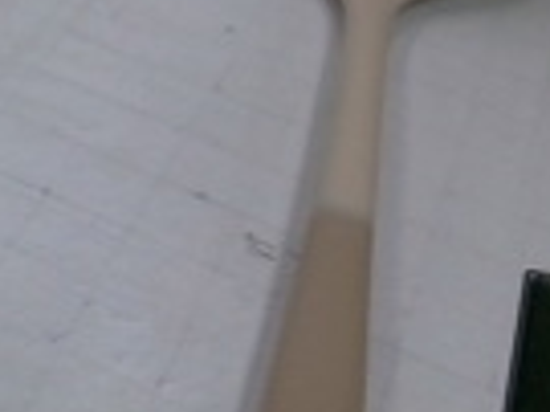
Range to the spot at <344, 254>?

21.8cm from the camera.

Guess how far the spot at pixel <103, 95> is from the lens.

I'd estimate 25.4cm.

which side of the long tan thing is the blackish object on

The blackish object is to the right of the long tan thing.

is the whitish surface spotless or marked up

It's marked up with dark specks and faint lines.

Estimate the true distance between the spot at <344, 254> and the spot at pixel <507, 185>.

The distance is about 7.5cm.

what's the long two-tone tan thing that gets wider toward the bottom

a utensil handle

